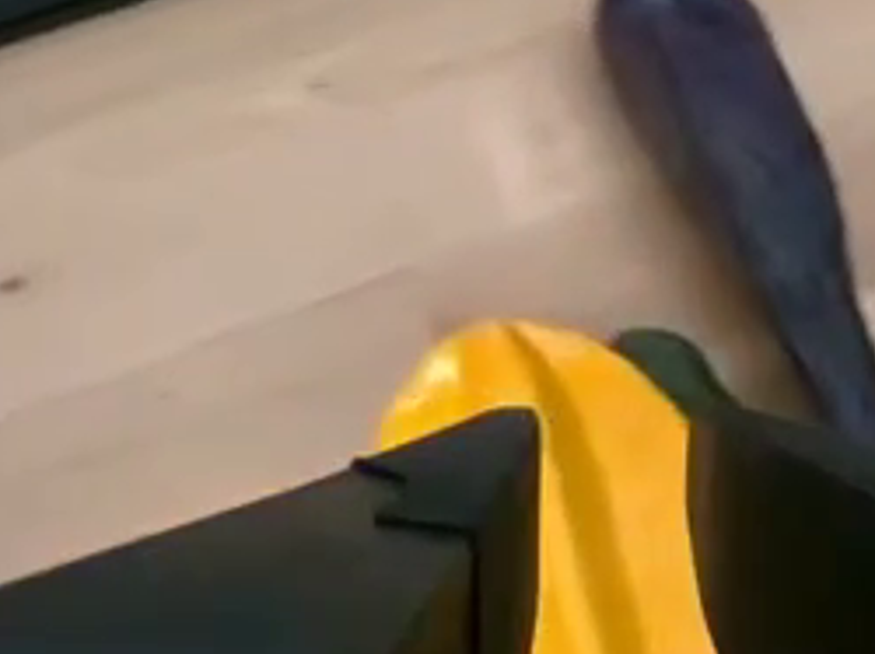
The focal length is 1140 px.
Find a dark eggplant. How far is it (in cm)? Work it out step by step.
Location: (736, 166)
Edge pixels: (709, 228), (832, 170)
Size in the image = √((832 − 709)² + (228 − 170)²) = 136 px
True size ≈ 3.2 cm
Depth = focal length × true size / size in the image = 1140 × 3.2 / 136 = 26.8 cm
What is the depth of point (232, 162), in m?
0.280
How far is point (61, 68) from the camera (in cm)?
28.7
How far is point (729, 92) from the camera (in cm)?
25.6
